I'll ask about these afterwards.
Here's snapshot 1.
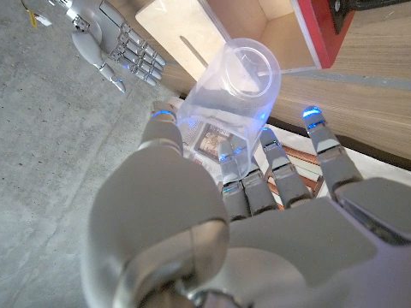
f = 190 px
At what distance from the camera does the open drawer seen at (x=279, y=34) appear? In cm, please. approx. 25 cm
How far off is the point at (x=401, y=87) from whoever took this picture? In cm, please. approx. 26 cm
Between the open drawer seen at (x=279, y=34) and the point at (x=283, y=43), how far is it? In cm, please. approx. 2 cm
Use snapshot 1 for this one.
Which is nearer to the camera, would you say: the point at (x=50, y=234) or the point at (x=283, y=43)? the point at (x=283, y=43)
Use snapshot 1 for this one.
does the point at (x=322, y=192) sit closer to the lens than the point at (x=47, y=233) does yes
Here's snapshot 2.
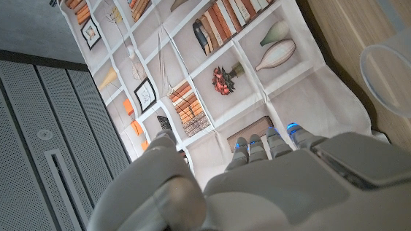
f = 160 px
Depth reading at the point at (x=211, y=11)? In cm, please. approx. 56 cm
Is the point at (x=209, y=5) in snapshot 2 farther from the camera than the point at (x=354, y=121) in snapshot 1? yes
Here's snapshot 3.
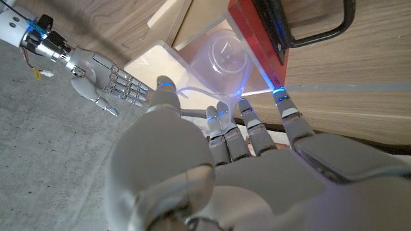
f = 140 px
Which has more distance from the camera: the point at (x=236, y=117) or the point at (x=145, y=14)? the point at (x=236, y=117)
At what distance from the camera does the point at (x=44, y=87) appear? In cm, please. approx. 63 cm
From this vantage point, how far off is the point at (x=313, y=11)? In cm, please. approx. 17 cm
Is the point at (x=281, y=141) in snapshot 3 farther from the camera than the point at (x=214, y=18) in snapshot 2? no
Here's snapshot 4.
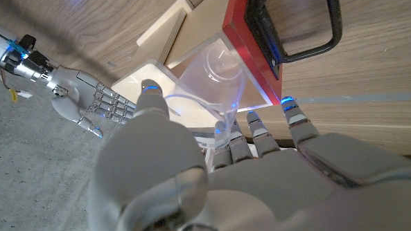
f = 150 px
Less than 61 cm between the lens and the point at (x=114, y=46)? yes
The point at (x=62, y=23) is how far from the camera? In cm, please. approx. 34 cm
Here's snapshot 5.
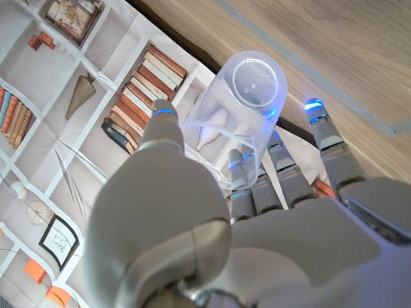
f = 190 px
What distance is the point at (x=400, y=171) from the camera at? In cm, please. approx. 29 cm
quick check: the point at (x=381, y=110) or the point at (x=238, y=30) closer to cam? the point at (x=381, y=110)
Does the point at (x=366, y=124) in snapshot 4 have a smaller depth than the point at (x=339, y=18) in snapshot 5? no
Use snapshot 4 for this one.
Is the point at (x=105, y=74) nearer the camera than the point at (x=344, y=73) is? no
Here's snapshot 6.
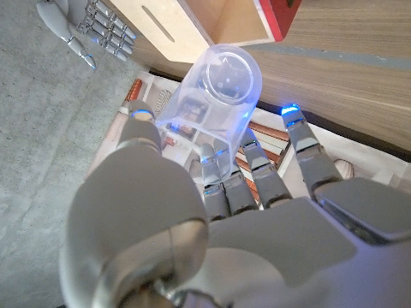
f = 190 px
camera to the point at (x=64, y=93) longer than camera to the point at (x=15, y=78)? yes
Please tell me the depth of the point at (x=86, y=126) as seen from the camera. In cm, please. approx. 93 cm
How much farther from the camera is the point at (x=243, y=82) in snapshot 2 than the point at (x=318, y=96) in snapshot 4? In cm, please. 25 cm
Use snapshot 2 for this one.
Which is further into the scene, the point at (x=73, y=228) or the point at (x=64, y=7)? the point at (x=73, y=228)
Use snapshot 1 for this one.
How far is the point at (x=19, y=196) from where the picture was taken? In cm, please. approx. 81 cm
